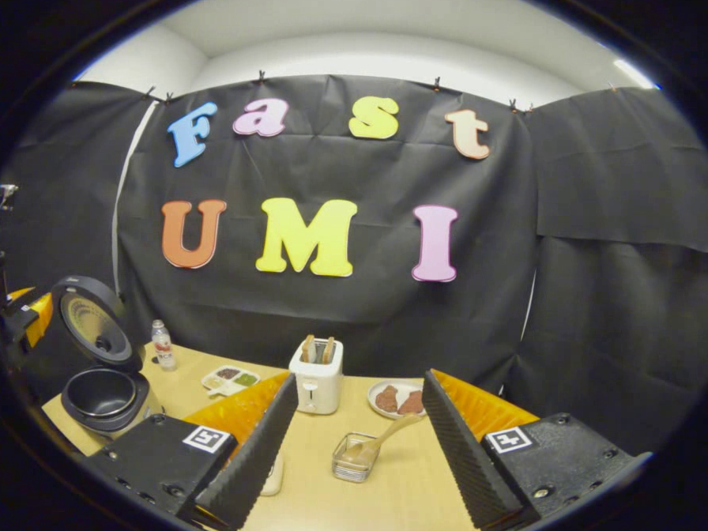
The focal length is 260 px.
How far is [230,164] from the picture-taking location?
2.857ft

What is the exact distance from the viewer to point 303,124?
0.904 meters

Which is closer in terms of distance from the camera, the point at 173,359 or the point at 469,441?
the point at 469,441

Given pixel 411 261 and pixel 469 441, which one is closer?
pixel 469 441

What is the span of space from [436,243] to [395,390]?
0.597m

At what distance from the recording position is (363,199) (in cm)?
92.9

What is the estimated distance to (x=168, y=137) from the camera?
0.827 meters

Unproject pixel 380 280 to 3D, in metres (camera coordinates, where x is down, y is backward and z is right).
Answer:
(0.059, -0.911, 0.095)

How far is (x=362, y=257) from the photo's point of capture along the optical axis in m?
0.919

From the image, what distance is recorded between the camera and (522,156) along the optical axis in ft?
2.950

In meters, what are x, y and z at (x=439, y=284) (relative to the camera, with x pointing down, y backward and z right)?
(0.079, -0.903, 0.317)

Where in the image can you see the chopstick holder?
[353,461]

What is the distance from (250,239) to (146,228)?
20.74 inches

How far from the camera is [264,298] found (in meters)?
0.905

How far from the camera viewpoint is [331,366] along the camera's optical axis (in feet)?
1.907

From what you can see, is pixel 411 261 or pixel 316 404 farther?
pixel 411 261

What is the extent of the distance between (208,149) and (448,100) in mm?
1123

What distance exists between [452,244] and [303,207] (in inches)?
22.88
